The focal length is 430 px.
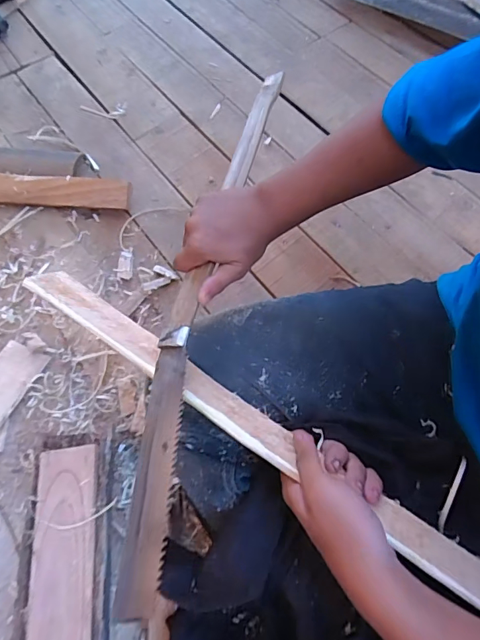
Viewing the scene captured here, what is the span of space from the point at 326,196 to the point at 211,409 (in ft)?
0.715

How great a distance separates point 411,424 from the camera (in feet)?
1.331

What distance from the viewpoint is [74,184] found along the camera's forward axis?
71.4cm

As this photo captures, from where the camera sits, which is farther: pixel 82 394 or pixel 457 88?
pixel 82 394

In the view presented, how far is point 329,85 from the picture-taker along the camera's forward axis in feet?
2.654

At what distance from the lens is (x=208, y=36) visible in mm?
890

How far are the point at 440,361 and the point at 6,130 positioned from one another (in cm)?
87.3

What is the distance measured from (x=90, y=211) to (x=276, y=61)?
50.4cm

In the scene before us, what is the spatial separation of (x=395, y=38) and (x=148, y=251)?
708 millimetres

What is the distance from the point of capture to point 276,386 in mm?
419

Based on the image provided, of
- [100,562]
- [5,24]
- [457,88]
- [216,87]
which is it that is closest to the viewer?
[457,88]

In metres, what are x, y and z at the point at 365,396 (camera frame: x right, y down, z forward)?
(0.121, 0.067, 0.415)

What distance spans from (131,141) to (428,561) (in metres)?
0.778

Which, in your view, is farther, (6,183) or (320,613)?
(6,183)

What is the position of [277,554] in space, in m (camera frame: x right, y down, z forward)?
(0.035, 0.193, 0.400)

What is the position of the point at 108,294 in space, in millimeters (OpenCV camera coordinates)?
(-196, -47, 679)

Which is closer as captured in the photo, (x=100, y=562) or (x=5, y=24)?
(x=100, y=562)

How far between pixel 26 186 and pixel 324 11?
2.494 feet

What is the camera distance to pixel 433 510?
14.95 inches

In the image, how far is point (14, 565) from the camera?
0.564m

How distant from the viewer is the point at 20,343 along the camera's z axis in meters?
0.645

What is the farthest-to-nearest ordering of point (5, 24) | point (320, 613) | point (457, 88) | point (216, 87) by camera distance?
point (5, 24), point (216, 87), point (320, 613), point (457, 88)

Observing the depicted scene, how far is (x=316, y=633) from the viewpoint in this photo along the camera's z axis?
0.376 metres
